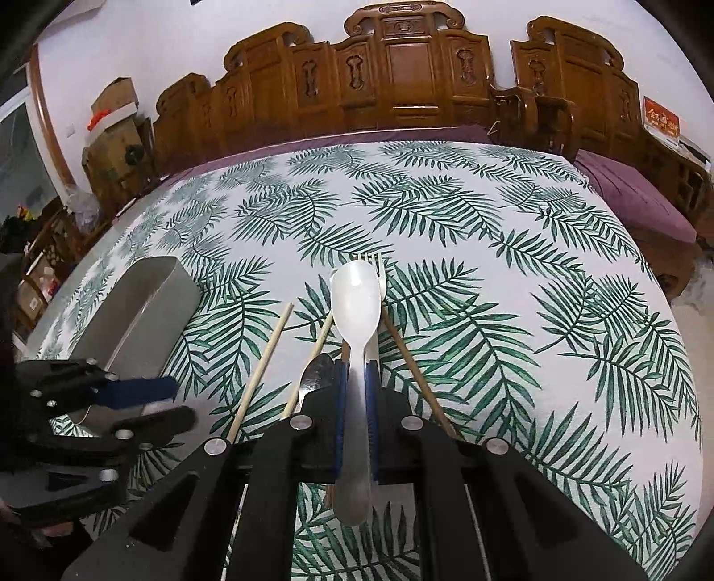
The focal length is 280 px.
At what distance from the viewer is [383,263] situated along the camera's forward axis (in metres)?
0.26

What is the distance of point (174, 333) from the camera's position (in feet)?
0.77

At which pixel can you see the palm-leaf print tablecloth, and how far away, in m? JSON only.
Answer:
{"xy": [512, 291], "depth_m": 0.213}

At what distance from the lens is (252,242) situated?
335mm

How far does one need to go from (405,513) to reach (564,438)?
0.11 meters

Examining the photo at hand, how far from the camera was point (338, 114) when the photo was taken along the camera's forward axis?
104.6 centimetres

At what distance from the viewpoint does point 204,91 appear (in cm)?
108.6

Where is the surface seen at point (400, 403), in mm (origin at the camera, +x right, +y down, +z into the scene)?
(16, 37, 94)

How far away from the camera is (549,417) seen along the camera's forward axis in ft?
0.45

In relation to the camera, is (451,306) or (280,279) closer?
(451,306)

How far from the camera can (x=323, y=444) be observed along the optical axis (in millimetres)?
73

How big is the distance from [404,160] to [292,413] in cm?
44.4

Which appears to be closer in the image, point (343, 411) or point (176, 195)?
point (343, 411)

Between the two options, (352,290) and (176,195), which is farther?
(176,195)

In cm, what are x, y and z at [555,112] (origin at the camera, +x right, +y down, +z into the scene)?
(54.6, -51.6, 46.3)

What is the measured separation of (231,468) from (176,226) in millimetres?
542

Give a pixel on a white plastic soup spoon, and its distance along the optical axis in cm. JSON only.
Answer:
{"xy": [355, 308], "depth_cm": 16.4}

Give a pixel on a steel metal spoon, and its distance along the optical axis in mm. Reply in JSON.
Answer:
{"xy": [314, 373], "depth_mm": 175}

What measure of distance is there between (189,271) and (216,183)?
37.2cm

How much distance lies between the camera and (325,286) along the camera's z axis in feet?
0.84
